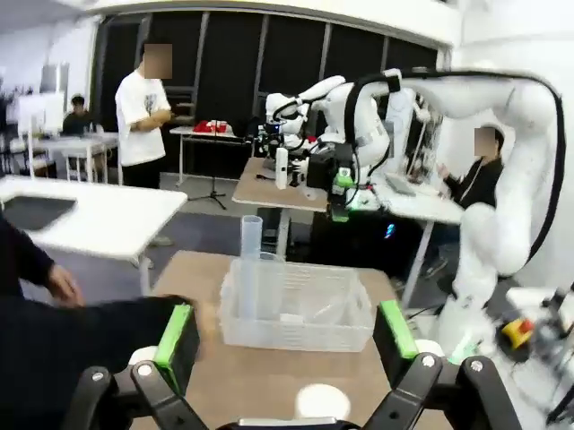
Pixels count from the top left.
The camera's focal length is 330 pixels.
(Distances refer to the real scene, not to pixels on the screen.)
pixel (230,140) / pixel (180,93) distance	1.21 m
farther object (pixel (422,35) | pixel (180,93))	pixel (180,93)
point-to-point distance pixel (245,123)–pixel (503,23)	3.59 m
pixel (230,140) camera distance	4.33 m
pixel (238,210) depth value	3.95 m
